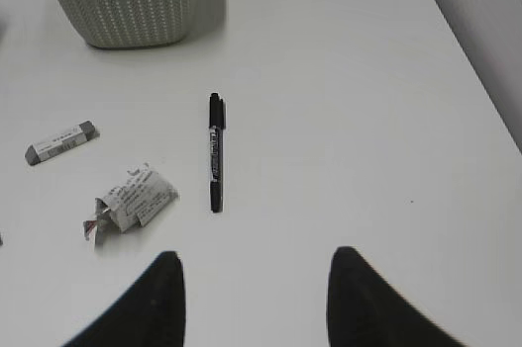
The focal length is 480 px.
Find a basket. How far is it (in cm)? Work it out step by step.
Position in the image: (119, 7)
Opposite edges: (62, 7), (194, 7)
Apparent size = 194 - 62 = 132 px
Physical size ≈ 13.1 cm
Depth = focal length * physical size / apparent size = 480 * 13.1 / 132 = 47.6 cm
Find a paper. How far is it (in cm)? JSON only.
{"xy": [133, 202], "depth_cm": 37.4}
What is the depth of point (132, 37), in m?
0.518
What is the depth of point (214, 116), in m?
0.462
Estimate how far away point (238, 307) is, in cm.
35.3
